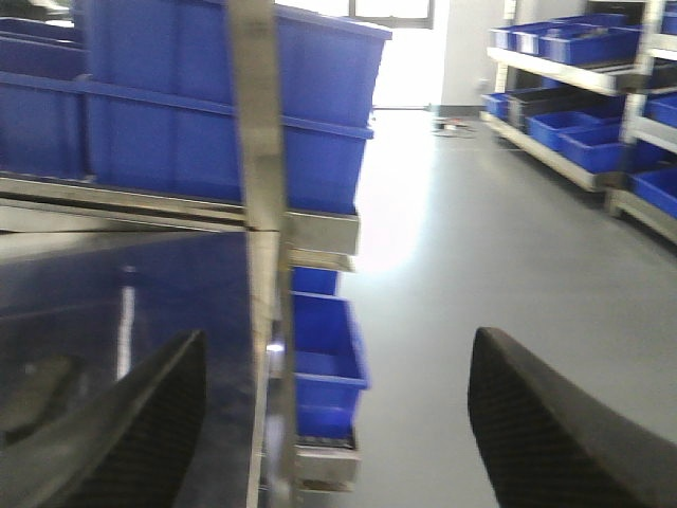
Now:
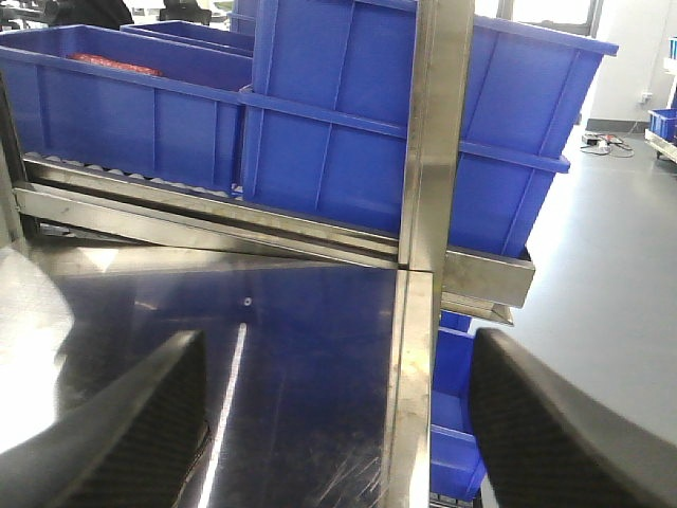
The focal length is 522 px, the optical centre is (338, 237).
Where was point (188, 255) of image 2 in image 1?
[46, 238]
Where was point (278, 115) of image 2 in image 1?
[119, 101]
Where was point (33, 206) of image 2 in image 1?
out of view
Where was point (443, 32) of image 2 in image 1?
[253, 22]
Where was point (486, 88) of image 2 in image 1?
[301, 70]
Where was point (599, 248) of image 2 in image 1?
[450, 217]
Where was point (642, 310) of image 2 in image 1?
[486, 265]
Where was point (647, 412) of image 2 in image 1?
hidden
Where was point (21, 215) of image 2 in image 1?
out of view
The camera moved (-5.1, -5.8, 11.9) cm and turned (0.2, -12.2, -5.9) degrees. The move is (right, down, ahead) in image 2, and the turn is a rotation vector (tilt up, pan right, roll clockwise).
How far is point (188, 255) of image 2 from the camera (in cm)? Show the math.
Same point in image 1: (46, 238)
Lens distortion: small
With the camera's turn undone = (46, 238) rotated by (-0.2, 12.2, 5.9) degrees = (179, 218)
Parallax in y = 218 − 255 = -37 px
Pixels from centre = 218 − 237 = -19 px
Depth = (focal length × move down − pixels from centre × move ahead) / parallax = (522 × (-5.8) − (-19) × 11.9) / (-37) = (-3027.6 − (-226.1)) / (-37) = -2801.5 / (-37) = 75.7 cm
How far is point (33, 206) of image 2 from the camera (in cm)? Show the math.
Same point in image 1: out of view, so can't triangulate
Estimated depth ≈ 78.1 cm
